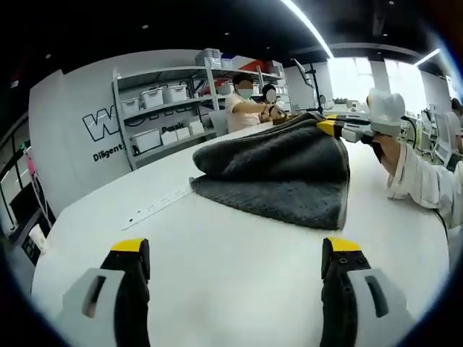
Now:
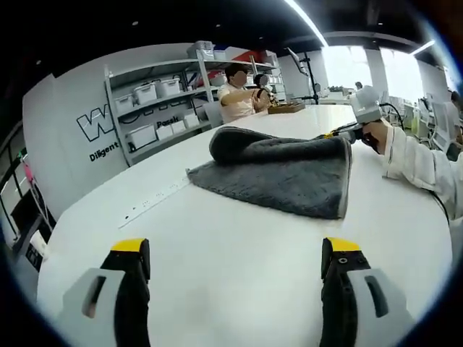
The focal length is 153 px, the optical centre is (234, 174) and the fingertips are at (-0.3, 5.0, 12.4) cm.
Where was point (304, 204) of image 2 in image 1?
[305, 215]
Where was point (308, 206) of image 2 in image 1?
[309, 217]
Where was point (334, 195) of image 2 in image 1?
[334, 207]
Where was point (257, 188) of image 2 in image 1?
[260, 199]
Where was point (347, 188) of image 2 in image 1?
[346, 200]
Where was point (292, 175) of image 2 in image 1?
[294, 187]
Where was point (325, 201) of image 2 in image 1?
[325, 212]
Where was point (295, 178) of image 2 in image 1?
[297, 191]
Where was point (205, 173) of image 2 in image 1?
[209, 183]
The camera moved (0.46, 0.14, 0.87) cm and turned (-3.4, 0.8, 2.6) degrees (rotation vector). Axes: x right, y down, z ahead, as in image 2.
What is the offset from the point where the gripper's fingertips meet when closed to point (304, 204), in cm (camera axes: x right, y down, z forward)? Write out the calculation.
In image 1: (305, 215)
Lens distortion: small
With the camera's turn undone = (305, 215) rotated by (3.4, -0.8, -2.6) degrees = (303, 202)
Disparity in y = 202 - 204 = -2 px, too small to triangulate
Depth by eye: about 19.2 cm
Right of the camera: about 9.7 cm
Down from the camera: about 4.2 cm
From the fingertips = (right, down, depth) - fingertips = (9.7, 4.2, 19.2) - (-0.3, 5.0, 12.4) = (10.0, -0.8, 6.8) cm
Would the fingertips close on that exact spot? no
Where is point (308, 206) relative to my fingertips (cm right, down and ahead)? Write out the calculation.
In image 1: (309, 217)
Lens distortion: too large to triangulate
Depth by eye: about 18.7 cm
Right of the camera: about 10.1 cm
Down from the camera: about 4.4 cm
From the fingertips = (right, down, depth) - fingertips = (10.1, 4.4, 18.7) - (-0.3, 5.0, 12.4) = (10.4, -0.6, 6.3) cm
Would the fingertips close on that exact spot? no
